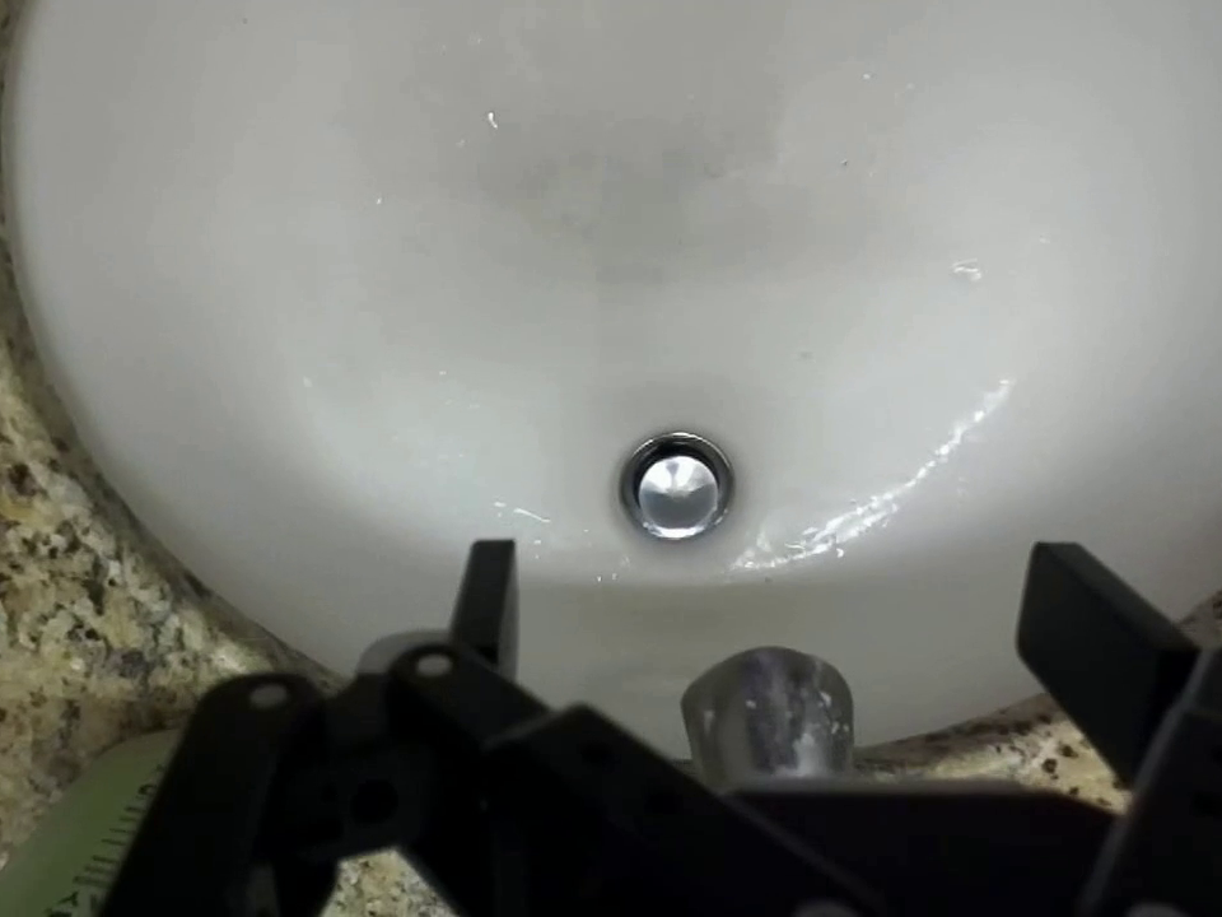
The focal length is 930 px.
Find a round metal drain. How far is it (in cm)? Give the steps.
Pixel: (679, 469)
Edge pixels: (620, 486), (732, 486)
Apparent span = 732 - 620 = 112 px
Physical span ≈ 3.5 cm
Depth = focal length · physical span / apparent span = 930 · 3.5 / 112 = 29.1 cm
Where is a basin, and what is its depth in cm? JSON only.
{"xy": [966, 250], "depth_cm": 27.3}
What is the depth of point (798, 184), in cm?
26.4
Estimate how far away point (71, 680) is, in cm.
28.8
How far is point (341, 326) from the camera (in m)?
0.28
